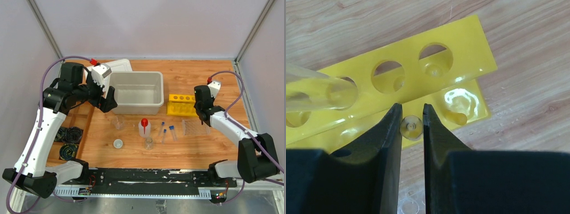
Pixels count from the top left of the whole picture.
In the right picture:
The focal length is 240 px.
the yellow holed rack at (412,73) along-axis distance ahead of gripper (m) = 0.02
